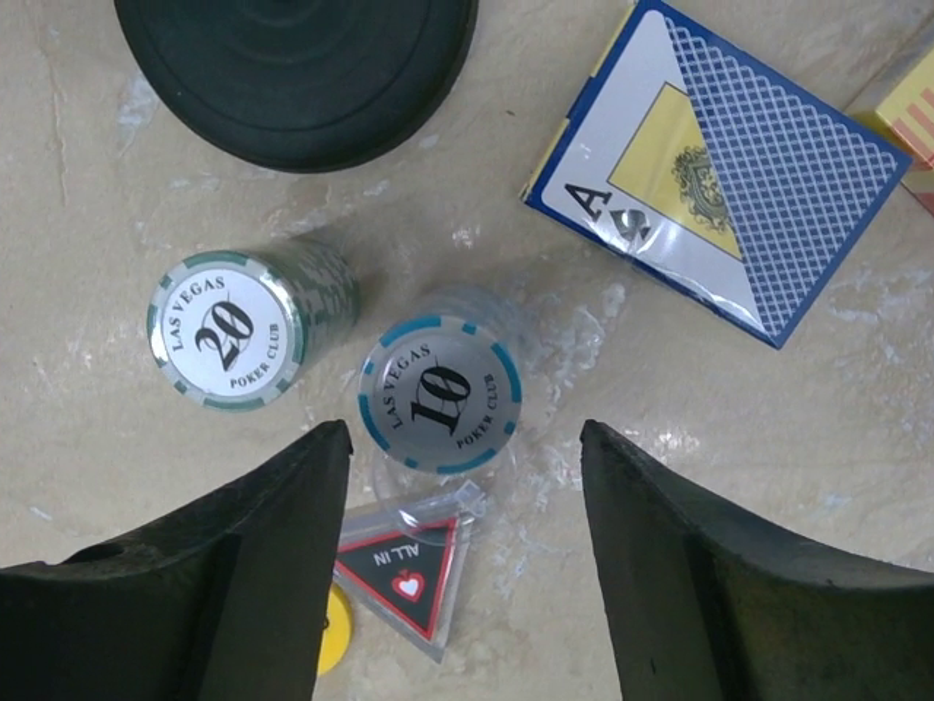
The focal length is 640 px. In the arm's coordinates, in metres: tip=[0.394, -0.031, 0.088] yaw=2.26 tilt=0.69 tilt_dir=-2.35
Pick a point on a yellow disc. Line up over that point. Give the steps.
Yellow disc: pixel (342, 628)
Where the gripper would land: (463, 461)
Offset right in the picture: about -0.053 m
Offset up in the picture: about -0.089 m
Picture right, in the arm's axes = (cos(yaw), sin(yaw)) = (cos(2.26), sin(2.26)) = (-0.636, 0.772)
Picture up, in the arm's axes = (-sin(yaw), cos(yaw)) = (-0.772, -0.636)
Move = offset right * picture right + offset up * picture up = -0.053 * (-0.636, 0.772) + (-0.089) * (-0.772, -0.636) = (0.102, 0.016) m
Target = tip + move = (0.394, -0.031) + (0.102, 0.016) = (0.496, -0.015) m
Length of the move = sqrt(0.102^2 + 0.016^2) = 0.103 m
Lined up before the move (within 0.02 m)? 0.103 >= 0.02, so no
